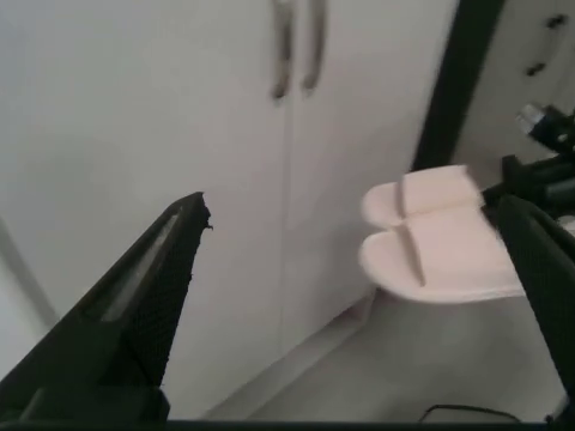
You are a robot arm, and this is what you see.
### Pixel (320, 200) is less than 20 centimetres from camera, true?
nope

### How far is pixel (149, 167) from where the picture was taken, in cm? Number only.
22.0

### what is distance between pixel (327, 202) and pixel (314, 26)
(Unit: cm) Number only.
16.0

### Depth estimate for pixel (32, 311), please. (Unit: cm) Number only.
21.1

